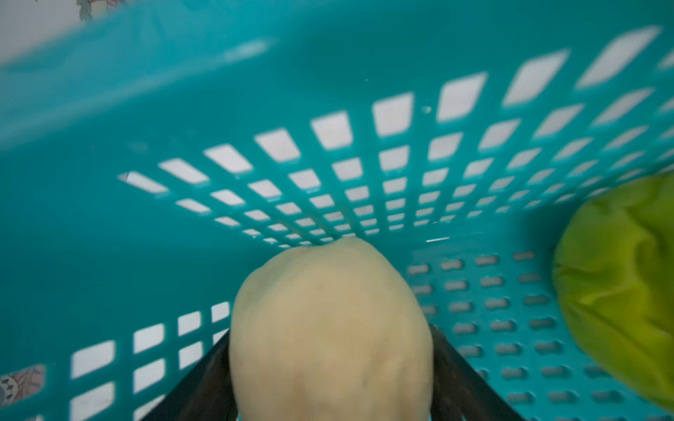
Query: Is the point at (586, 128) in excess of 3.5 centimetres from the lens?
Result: Yes.
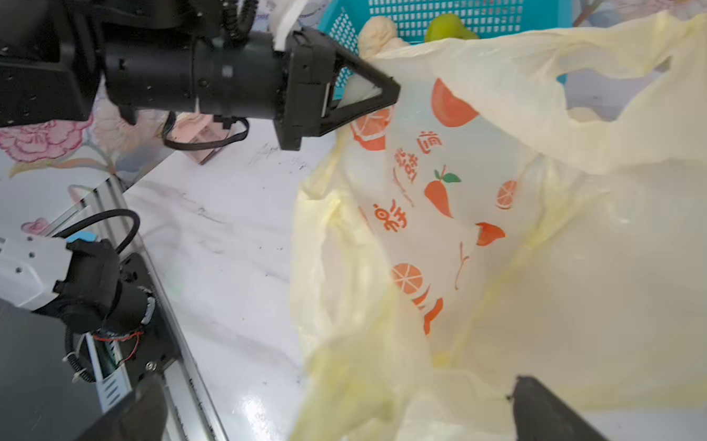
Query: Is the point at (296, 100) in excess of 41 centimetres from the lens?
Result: No.
